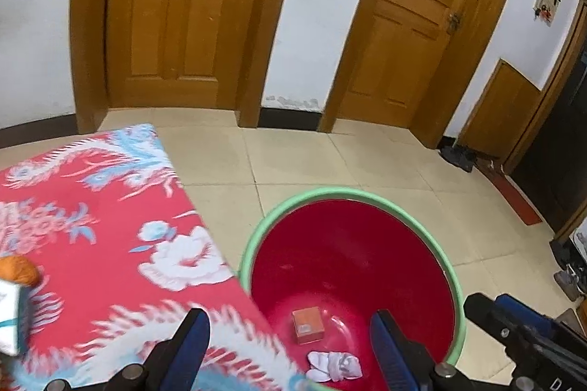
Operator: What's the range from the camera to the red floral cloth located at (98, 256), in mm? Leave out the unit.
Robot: 195
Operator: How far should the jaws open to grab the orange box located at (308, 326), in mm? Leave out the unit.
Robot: 49
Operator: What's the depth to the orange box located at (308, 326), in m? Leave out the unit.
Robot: 0.441
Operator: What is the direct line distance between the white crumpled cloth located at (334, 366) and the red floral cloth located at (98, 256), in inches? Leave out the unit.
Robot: 14.4
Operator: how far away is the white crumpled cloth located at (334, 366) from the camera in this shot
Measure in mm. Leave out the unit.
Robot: 422
